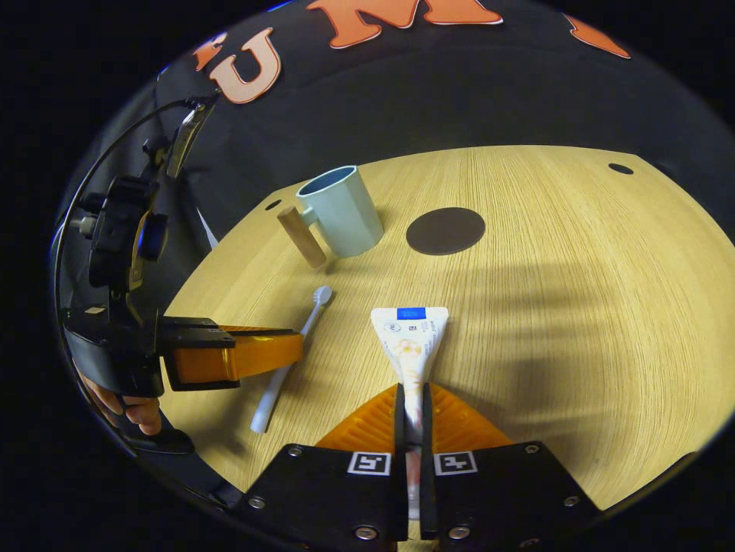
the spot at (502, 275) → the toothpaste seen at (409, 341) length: 10cm
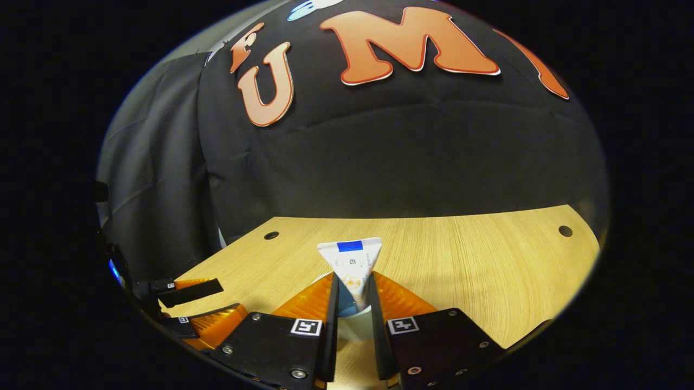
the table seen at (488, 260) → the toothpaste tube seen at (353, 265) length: 23cm
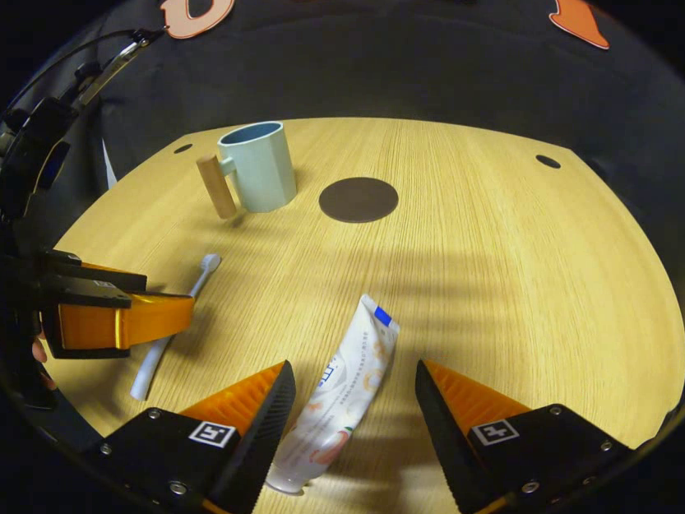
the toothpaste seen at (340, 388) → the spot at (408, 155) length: 34cm
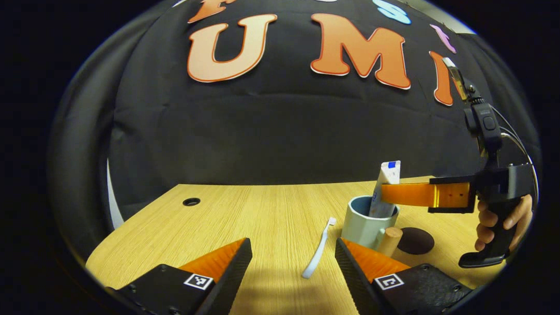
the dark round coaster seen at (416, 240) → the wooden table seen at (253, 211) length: 41cm
